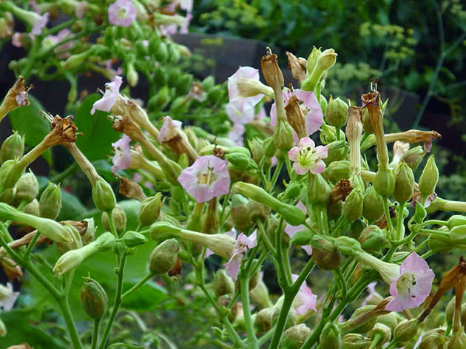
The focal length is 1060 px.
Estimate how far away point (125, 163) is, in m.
0.574
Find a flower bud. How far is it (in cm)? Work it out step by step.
Position in the image: (271, 202)
Edge pixels: (236, 183), (304, 220)
Apparent size = sqrt((304 - 236)^2 + (220 - 183)^2) = 77 px
True size ≈ 3.6 cm
Distance from the camera = focal length * true size / apparent size = 1060 * 3.6 / 77 = 49.6 cm
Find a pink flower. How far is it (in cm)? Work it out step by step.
Position in the image: (410, 284)
Edge pixels: (397, 310), (423, 259)
Apparent size = sqrt((423 - 397)^2 + (310 - 259)^2) = 57 px
True size ≈ 2.5 cm
Distance from the camera = focal length * true size / apparent size = 1060 * 2.5 / 57 = 46.5 cm
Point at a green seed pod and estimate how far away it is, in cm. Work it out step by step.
Position in the image: (93, 299)
Edge pixels: (88, 277), (98, 319)
Apparent size = sqrt((98 - 88)^2 + (319 - 277)^2) = 43 px
True size ≈ 2.0 cm
Distance from the camera = focal length * true size / apparent size = 1060 * 2.0 / 43 = 49.3 cm
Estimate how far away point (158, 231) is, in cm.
48.8
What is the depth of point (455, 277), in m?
0.459
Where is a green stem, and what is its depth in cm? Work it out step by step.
Position in the image: (137, 286)
Edge pixels: (121, 299), (153, 273)
Apparent size = sqrt((153 - 121)^2 + (299 - 273)^2) = 41 px
True size ≈ 1.9 cm
Distance from the camera = focal length * true size / apparent size = 1060 * 1.9 / 41 = 49.1 cm
